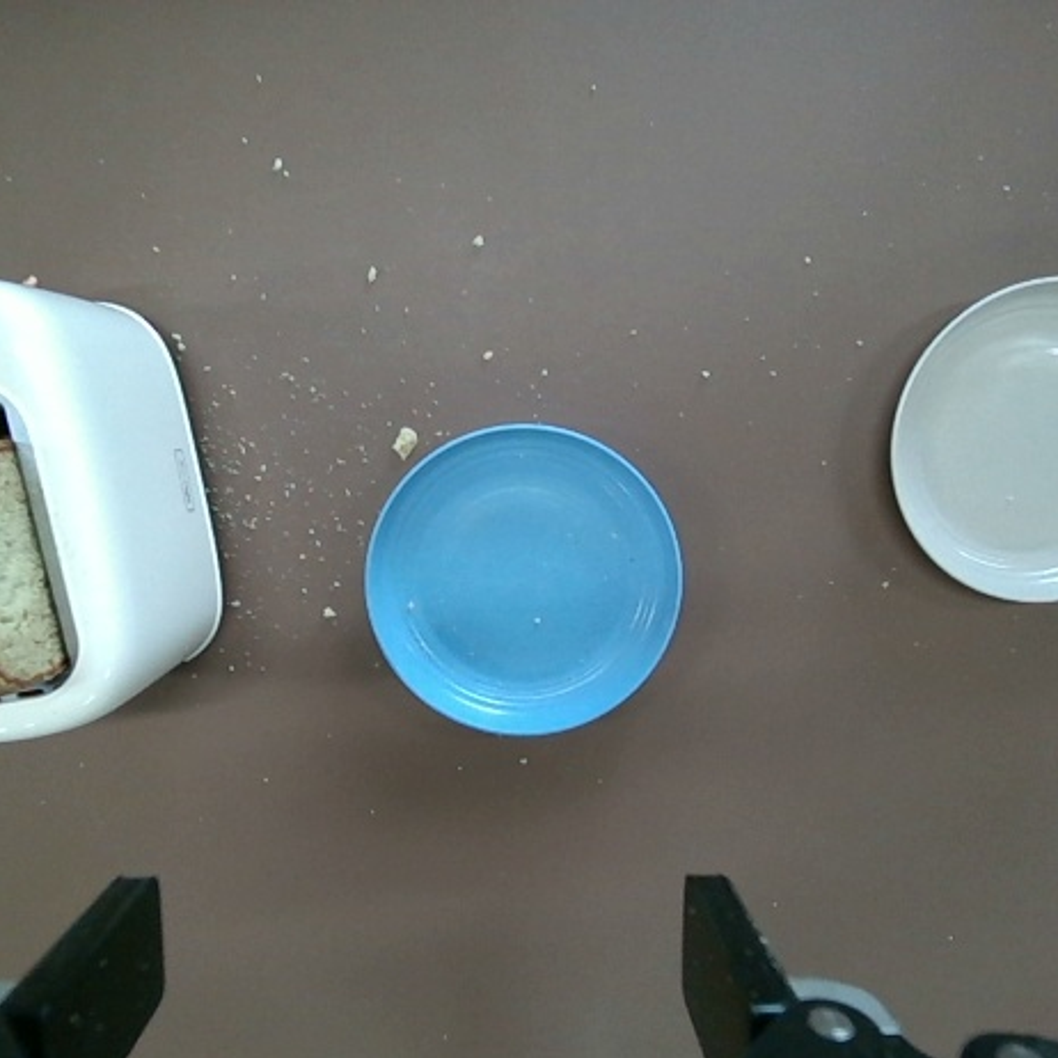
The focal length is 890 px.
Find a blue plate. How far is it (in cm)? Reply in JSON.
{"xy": [523, 555], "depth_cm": 57.3}
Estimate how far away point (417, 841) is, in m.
0.612
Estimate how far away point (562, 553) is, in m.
0.572
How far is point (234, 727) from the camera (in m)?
0.600
